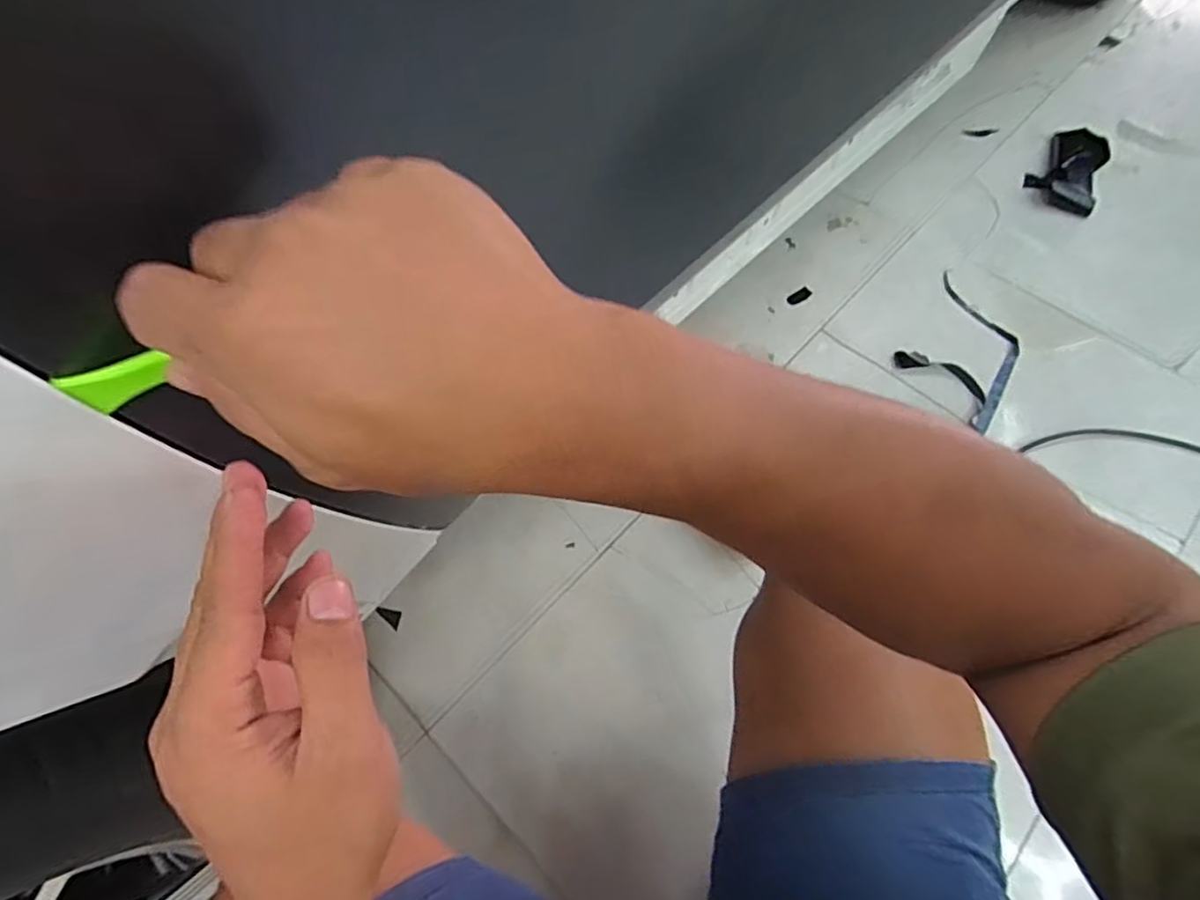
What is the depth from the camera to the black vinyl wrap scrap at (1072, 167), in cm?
124.2
